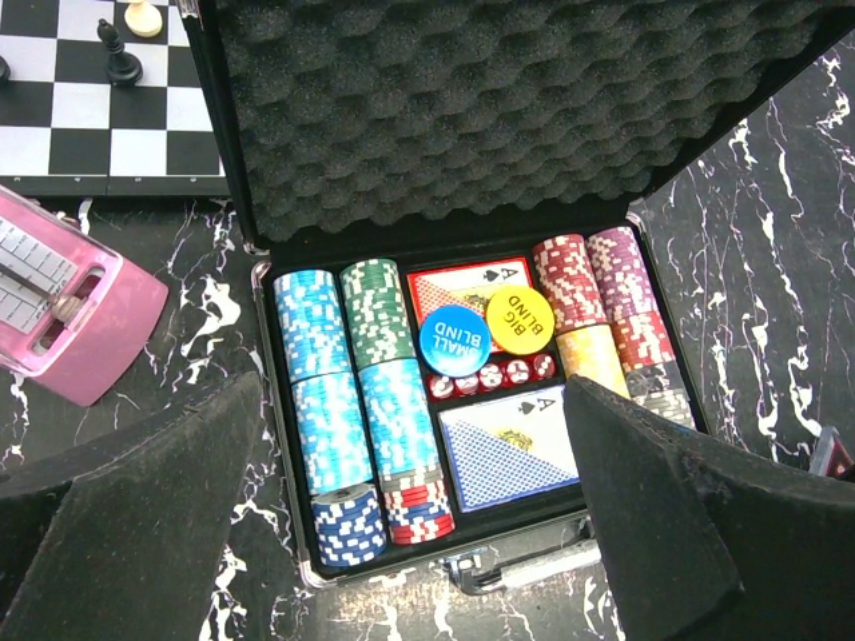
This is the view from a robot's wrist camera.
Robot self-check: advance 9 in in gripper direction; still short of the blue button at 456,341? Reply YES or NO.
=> NO
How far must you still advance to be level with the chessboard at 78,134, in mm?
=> 242 mm
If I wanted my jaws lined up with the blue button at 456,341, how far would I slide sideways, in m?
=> Right: 0.028 m
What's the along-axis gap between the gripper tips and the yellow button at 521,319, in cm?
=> 15.8 cm
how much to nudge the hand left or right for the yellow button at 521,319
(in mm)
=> Right: 75 mm
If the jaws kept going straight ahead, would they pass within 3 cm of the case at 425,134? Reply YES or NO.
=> YES
